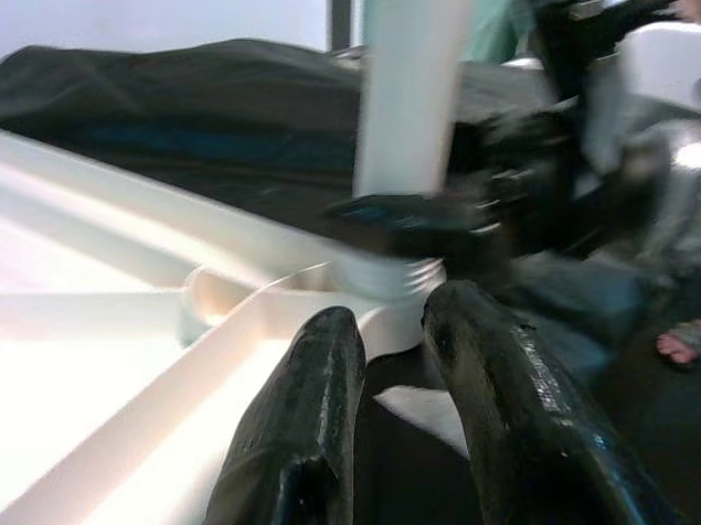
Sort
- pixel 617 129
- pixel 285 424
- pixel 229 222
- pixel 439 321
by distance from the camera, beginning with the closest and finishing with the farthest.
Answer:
pixel 285 424, pixel 439 321, pixel 617 129, pixel 229 222

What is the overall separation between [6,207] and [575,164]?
354 mm

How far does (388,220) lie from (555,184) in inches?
2.72

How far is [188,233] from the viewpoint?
0.274m

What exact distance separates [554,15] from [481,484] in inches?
6.11

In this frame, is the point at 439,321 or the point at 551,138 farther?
the point at 551,138

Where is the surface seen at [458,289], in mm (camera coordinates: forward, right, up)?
(92, 22, -6)

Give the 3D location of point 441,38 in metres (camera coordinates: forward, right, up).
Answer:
(0.162, 0.033, 0.082)

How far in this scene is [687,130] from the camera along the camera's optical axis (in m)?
0.173

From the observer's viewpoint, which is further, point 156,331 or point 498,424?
point 156,331

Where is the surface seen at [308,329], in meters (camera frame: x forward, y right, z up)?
(0.085, -0.008, -0.013)

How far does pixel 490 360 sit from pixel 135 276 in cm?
24.2

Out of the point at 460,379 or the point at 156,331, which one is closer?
the point at 460,379

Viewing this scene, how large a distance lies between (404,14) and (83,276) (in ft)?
0.742

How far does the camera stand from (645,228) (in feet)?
0.576

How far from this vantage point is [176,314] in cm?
22.3

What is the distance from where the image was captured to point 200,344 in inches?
7.23

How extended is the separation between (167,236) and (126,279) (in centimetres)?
3.4

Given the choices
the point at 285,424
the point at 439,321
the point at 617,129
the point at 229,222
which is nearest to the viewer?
the point at 285,424

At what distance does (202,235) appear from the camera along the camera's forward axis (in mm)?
268

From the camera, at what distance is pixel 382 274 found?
0.202m

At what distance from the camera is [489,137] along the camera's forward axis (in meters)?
0.188

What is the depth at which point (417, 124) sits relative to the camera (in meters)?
0.174
